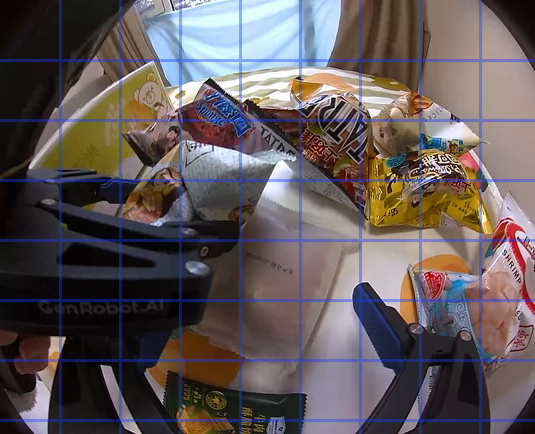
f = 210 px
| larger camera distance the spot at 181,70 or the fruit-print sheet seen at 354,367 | the spot at 181,70 |
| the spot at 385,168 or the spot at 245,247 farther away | the spot at 385,168 |
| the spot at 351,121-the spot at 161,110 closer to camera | the spot at 351,121 |
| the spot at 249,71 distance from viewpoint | 91.2 cm |
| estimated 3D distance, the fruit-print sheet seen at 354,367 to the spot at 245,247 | 10.6 cm |
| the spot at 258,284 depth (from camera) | 11.3 cm |
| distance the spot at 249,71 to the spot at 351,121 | 113.5 cm |
